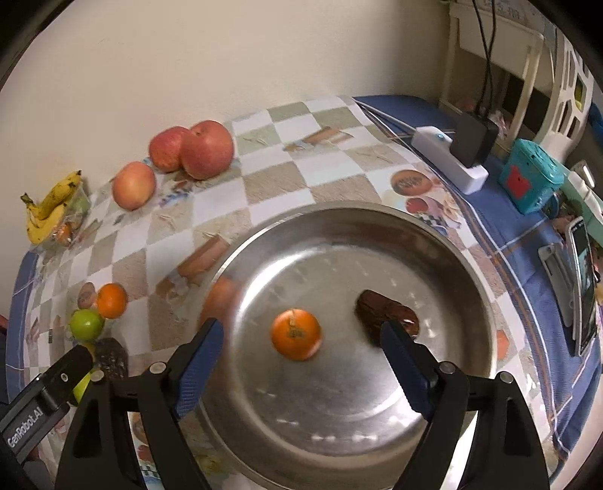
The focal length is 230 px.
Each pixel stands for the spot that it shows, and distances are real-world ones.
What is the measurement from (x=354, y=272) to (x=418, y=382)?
5.21 inches

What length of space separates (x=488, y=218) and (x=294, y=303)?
0.236m

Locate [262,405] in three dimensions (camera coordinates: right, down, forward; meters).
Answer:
(-0.029, 0.111, 0.148)

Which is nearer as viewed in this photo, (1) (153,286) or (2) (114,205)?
(1) (153,286)

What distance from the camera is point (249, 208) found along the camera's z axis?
23.3 centimetres

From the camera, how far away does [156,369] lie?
0.065 metres

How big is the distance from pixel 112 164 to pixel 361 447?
0.581 m

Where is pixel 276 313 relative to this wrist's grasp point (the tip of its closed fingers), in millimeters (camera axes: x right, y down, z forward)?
(-21, 8, 55)

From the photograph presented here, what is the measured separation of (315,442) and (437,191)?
0.269 meters

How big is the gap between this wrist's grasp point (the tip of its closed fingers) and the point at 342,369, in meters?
0.063

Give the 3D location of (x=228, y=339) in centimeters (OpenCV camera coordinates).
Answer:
(-5.7, 6.4, 17.1)

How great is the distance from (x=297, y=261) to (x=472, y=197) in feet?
0.769

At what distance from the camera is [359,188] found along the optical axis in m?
0.230

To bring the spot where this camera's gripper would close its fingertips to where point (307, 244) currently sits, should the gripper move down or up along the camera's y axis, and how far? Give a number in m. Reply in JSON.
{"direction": "up", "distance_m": 0.049}

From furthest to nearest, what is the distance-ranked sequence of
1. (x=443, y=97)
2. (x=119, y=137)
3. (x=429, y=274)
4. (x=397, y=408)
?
(x=443, y=97), (x=119, y=137), (x=429, y=274), (x=397, y=408)

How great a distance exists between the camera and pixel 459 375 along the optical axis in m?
0.060

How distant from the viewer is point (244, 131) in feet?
1.087

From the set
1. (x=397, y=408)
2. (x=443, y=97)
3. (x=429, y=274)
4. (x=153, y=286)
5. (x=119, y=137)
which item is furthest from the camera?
(x=443, y=97)

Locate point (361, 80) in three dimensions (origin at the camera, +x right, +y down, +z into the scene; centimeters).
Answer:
(12.3, -35.8, 35.1)

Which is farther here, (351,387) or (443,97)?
(443,97)

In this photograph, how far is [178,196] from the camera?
27.0 centimetres

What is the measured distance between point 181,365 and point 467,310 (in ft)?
0.633

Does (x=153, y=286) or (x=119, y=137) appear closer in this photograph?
(x=153, y=286)

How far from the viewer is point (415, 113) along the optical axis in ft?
1.107

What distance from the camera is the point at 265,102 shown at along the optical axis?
1.159ft

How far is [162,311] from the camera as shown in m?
0.196

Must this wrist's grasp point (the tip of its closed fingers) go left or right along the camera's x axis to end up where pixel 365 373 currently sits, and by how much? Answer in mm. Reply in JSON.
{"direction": "right", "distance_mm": 48}
